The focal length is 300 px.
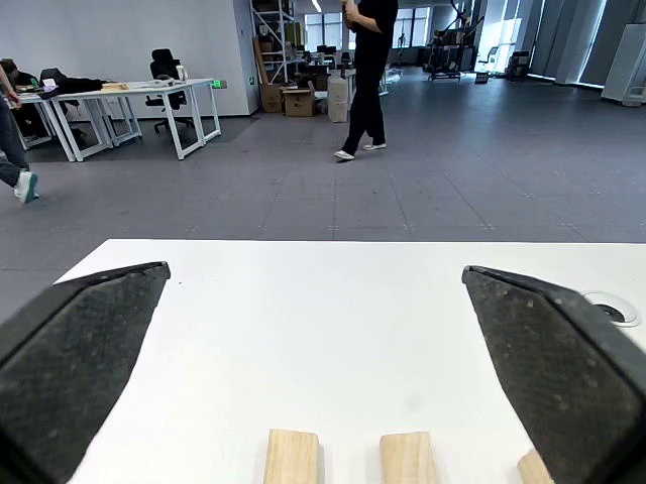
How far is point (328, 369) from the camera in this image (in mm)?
299

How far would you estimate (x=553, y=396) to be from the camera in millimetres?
61

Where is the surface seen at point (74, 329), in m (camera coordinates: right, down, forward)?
(-0.049, 0.014, 0.061)

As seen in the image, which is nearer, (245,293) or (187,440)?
(187,440)

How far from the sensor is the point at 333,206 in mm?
2213

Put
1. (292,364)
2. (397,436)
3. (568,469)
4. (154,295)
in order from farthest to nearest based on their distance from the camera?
(292,364), (397,436), (154,295), (568,469)

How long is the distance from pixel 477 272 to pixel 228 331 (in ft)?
1.01

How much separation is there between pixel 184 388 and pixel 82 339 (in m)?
0.26

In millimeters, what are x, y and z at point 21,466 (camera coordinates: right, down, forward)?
(-51, 36, 50)

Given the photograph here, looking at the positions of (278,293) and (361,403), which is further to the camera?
(278,293)

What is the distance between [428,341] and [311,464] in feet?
0.57

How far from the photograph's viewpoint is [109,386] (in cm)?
7.3

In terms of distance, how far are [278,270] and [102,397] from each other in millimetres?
363

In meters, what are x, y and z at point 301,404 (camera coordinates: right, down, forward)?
(-0.019, 0.130, 0.270)

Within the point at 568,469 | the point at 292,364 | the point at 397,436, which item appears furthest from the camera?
the point at 292,364

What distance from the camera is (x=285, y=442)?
219mm

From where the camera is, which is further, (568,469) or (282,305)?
(282,305)

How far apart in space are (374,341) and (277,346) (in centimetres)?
10.5

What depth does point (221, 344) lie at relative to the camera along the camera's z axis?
12.96 inches

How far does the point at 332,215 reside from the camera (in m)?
2.11

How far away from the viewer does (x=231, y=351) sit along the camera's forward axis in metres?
0.32

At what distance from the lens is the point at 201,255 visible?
0.47m

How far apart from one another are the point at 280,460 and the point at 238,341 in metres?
0.15
